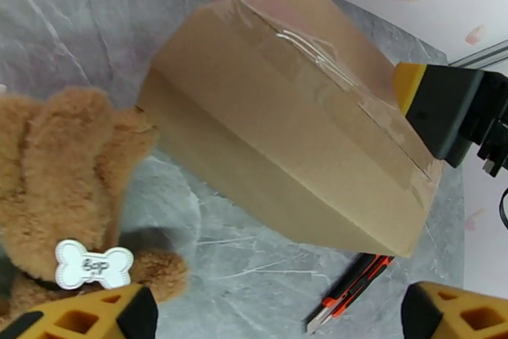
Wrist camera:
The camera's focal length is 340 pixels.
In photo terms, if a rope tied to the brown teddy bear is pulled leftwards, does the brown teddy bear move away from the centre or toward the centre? away from the centre
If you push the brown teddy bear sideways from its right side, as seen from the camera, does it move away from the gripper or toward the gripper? away from the gripper
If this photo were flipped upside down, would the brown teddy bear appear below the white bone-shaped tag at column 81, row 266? yes
